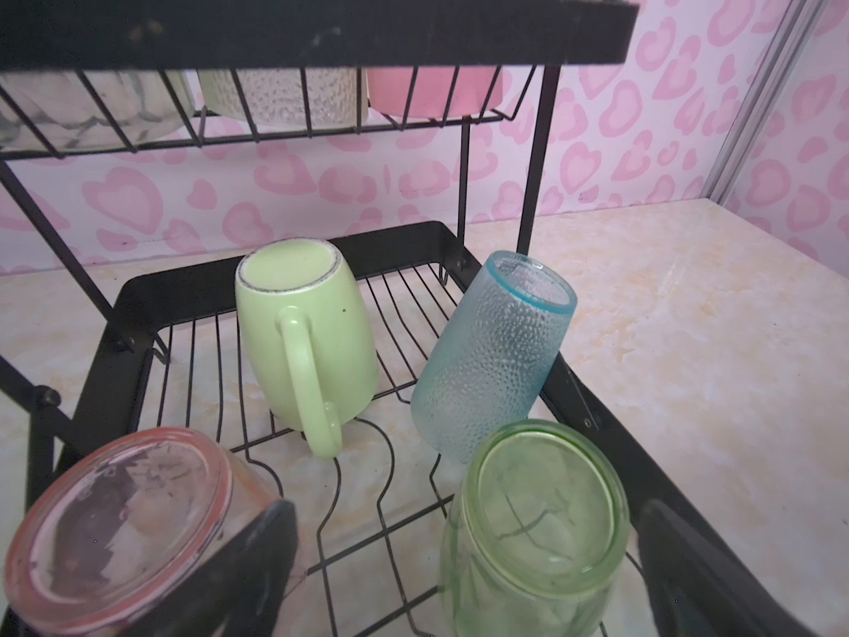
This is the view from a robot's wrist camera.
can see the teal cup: yes
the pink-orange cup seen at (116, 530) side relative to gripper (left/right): left
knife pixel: not visible
